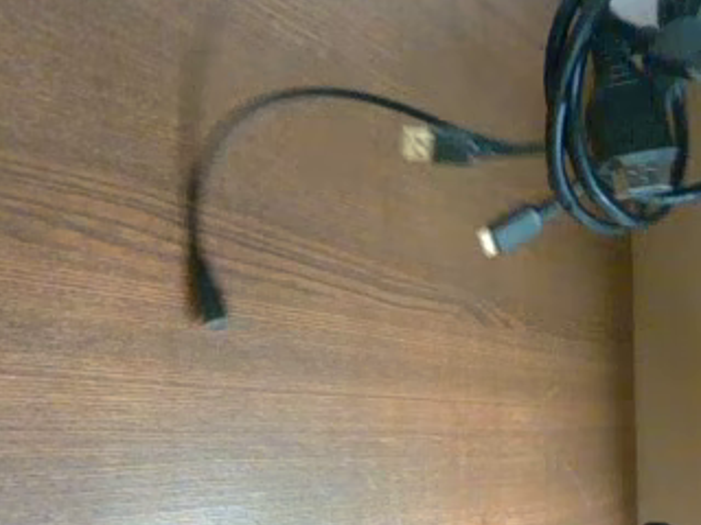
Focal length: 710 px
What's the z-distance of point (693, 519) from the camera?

About 35.9 inches

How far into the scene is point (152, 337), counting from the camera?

About 15.0 inches

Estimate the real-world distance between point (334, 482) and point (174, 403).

About 6.0 inches

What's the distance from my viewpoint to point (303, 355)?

About 18.7 inches

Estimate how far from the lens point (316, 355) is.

About 19.1 inches

